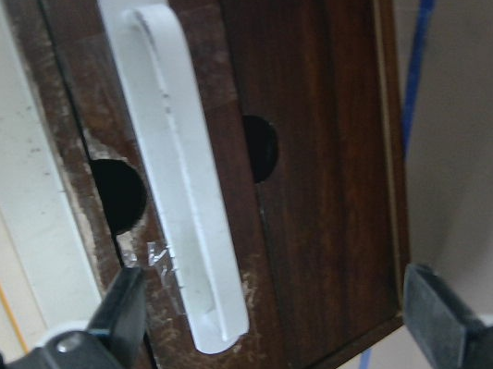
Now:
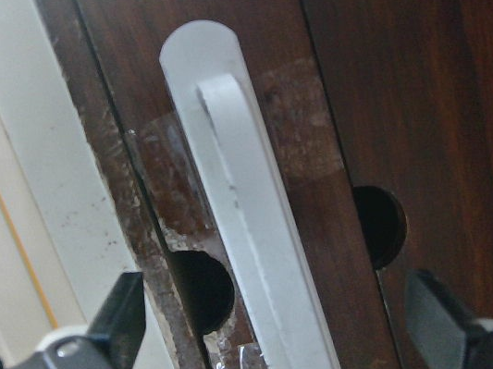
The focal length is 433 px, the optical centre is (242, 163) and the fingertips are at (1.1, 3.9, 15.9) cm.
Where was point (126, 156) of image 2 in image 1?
[57, 68]
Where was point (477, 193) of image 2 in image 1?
[327, 128]
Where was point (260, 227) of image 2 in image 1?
[187, 130]
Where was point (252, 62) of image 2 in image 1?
[172, 0]
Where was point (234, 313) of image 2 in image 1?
[146, 214]
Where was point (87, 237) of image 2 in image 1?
[10, 143]
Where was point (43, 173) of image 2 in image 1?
out of view
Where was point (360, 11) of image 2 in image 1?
out of view
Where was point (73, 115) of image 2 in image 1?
[2, 25]
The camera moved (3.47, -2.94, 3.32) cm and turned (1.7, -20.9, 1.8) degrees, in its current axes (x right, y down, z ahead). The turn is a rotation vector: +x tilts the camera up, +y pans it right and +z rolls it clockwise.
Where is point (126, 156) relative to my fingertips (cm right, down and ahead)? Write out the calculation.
Match in image 1: (57, 68)
Lens distortion: small
Without the rotation = (57, 68) rotated by (-1.7, 20.9, -1.8) degrees = (223, 92)
Shift in x = 223 − 126 = 97 px
Pixels from centre = 223 − 242 = -19 px
Depth = (focal length × move right − pixels from centre × move ahead) ÷ shift = (433 × 3.47 − (-19) × 3.32) ÷ 97 = (1502.51 − (-63.08)) ÷ 97 = 1565.59 ÷ 97 = 16.1 cm
Right of the camera = (x − centre x) × depth ÷ focal length = (126 − 242) × 16.1 ÷ 433 = -4.3 cm
Down from the camera = (y − centre y) × depth ÷ focal length = (156 − 163) × 16.1 ÷ 433 = -0.3 cm
Offset = (right, down, depth) − fingertips = (-4.3, -0.3, 16.1) − (1.1, 3.9, 15.9) = (-5.4, -4.2, 0.2) cm
Would closing now pinch that exact spot? no
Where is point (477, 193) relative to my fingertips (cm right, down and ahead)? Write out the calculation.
Match in image 1: (327, 128)
Lens distortion: small
Without the rotation = (327, 128) rotated by (-1.7, 20.9, -1.8) degrees = (511, 131)
Shift in y = 131 − 193 = -62 px
Pixels from centre = 131 − 163 = -32 px
Depth = (focal length × move down − pixels from centre × move ahead) ÷ shift = (433 × (-2.94) − (-32) × 3.32) ÷ (-62) = (-1273.02 − (-106.24)) ÷ (-62) = -1166.78 ÷ (-62) = 18.8 cm
Right of the camera = (x − centre x) × depth ÷ focal length = (477 − 242) × 18.8 ÷ 433 = 10.2 cm
Down from the camera = (y − centre y) × depth ÷ focal length = (193 − 163) × 18.8 ÷ 433 = 1.3 cm
Offset = (right, down, depth) − fingertips = (10.2, 1.3, 18.8) − (1.1, 3.9, 15.9) = (9.1, -2.6, 2.9) cm
Would closing now pinch that exact spot? no
